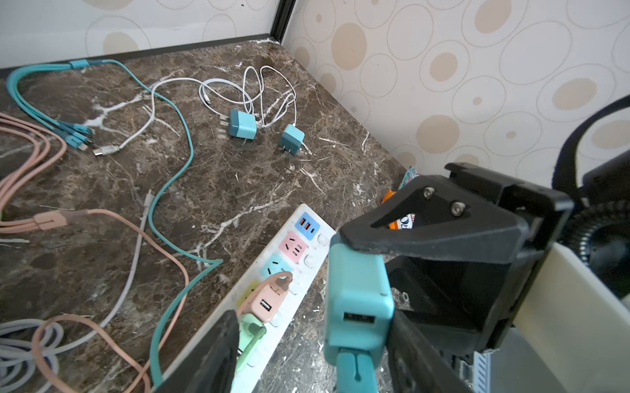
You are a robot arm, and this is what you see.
> To reach the teal charger plug at (x=241, y=128) in this image, which way should the white power strip at (x=318, y=231) go vertically?
up
> Is the teal charger plug at (x=241, y=128) skinnier than 0.1 metres? Write 1 for yes and 0 for no.
1
